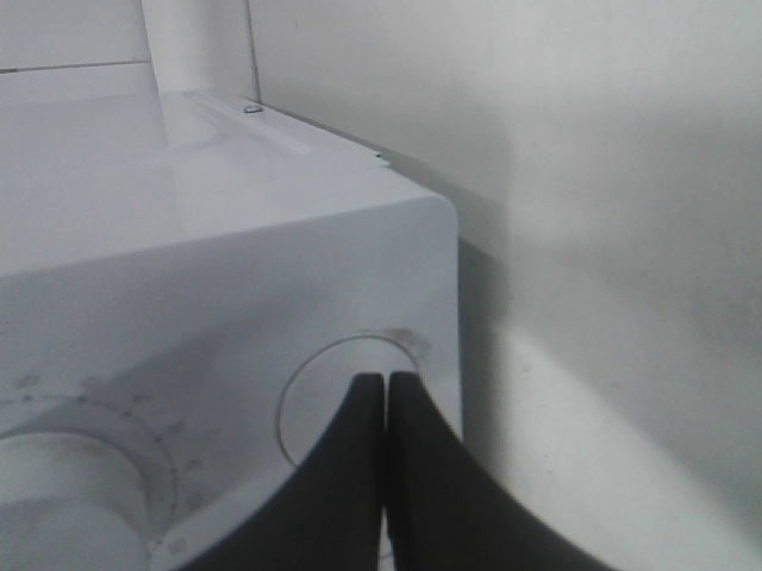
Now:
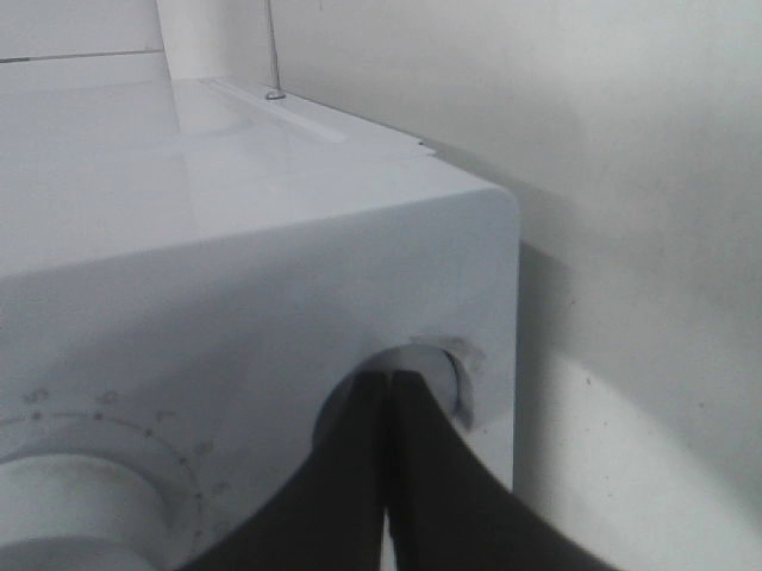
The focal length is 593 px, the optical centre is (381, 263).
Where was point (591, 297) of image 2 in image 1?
[526, 292]
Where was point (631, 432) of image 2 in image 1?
[562, 411]
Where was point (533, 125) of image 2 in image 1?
[475, 138]
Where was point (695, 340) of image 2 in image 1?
[606, 326]
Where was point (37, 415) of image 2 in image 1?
[27, 398]
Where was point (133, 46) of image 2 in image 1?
[120, 57]
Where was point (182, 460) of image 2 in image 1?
[157, 439]
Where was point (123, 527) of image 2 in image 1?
[104, 493]
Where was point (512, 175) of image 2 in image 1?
[460, 183]
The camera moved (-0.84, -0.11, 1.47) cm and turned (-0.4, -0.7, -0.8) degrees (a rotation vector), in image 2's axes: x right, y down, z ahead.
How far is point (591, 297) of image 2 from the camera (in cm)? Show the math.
Same point in image 1: (526, 292)
Lens distortion: small
With the camera's turn undone = (526, 292) rotated by (0.4, 0.7, 0.8) degrees = (533, 290)
Shift in x = 533 - 591 = -58 px
Pixels from centre = 533 - 381 = 152 px
Depth = (focal length * move right - pixels from centre * move ahead) / shift = (593 * (-0.84) - 152 * 1.47) / (-58) = (-498.12 - 223.44) / (-58) = -721.56 / (-58) = 12.4 cm
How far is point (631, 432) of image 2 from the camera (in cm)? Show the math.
Same point in image 1: (562, 411)
Lens distortion: small
With the camera's turn undone = (562, 411) rotated by (0.4, 0.7, 0.8) degrees = (568, 410)
Shift in x = 568 - 631 = -63 px
Pixels from centre = 568 - 381 = 187 px
Depth = (focal length * move right - pixels from centre * move ahead) / shift = (593 * (-0.84) - 187 * 1.47) / (-63) = (-498.12 - 274.89) / (-63) = -773.01 / (-63) = 12.3 cm
